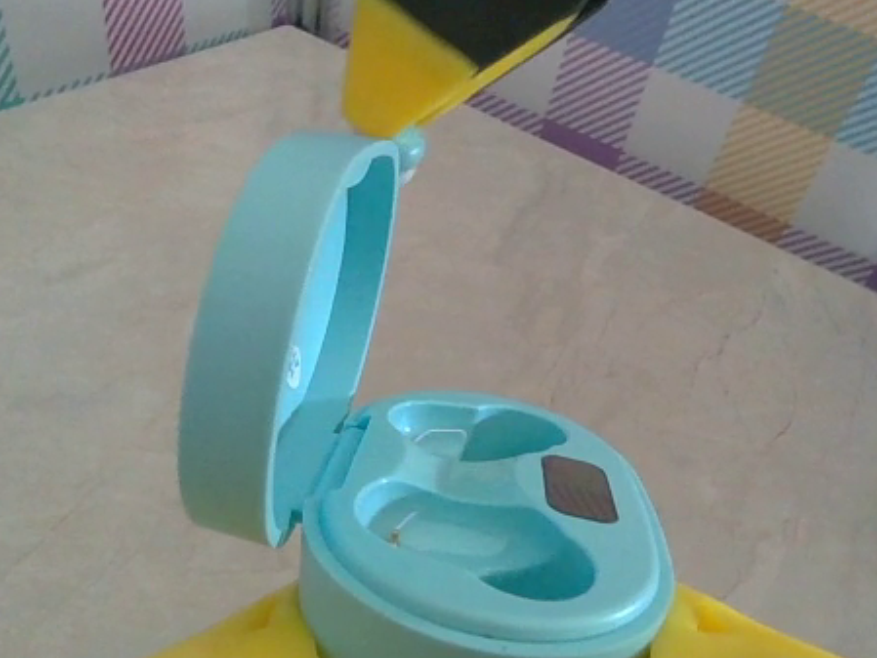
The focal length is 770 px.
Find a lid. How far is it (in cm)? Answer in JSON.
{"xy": [292, 293], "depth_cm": 6.7}
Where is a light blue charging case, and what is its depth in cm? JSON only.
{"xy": [540, 576], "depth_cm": 7.9}
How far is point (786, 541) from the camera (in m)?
0.411
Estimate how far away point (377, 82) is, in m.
0.198
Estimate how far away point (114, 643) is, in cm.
29.8
